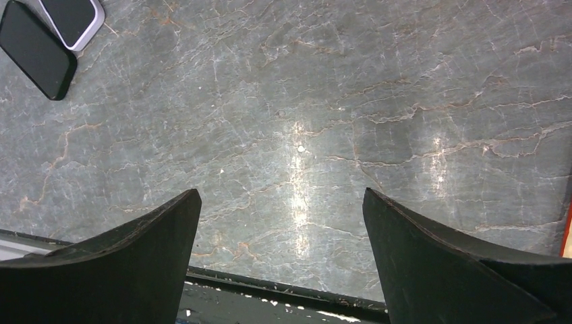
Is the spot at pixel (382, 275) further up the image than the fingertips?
No.

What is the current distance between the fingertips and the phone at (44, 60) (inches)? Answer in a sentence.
The phone at (44, 60) lies roughly 17.5 inches from the fingertips.

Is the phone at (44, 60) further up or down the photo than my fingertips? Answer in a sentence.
The phone at (44, 60) is further up in the photo.

